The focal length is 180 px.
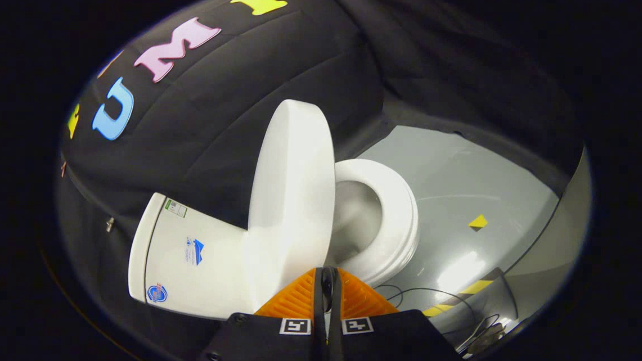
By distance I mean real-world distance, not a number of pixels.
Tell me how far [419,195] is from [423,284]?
380mm

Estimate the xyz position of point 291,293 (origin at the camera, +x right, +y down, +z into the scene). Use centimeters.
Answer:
(-2.0, 8.2, 9.5)

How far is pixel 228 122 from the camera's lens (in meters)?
0.646

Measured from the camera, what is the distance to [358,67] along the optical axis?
69.2 cm

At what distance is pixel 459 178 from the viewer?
0.574m

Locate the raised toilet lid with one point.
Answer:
(291, 198)

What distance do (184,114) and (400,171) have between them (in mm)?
948

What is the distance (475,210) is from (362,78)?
806 mm

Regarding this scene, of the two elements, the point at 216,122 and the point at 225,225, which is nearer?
the point at 225,225

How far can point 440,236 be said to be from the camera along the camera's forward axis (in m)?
0.507

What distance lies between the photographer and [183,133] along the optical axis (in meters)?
0.581

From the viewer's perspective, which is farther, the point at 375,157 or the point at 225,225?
the point at 375,157

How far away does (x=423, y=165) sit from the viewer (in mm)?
697

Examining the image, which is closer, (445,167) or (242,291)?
(242,291)

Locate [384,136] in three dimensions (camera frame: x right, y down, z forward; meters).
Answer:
(0.339, -0.275, 0.931)

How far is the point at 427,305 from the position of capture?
0.385 m

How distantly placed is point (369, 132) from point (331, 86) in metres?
0.365

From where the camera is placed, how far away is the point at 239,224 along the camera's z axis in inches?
39.68
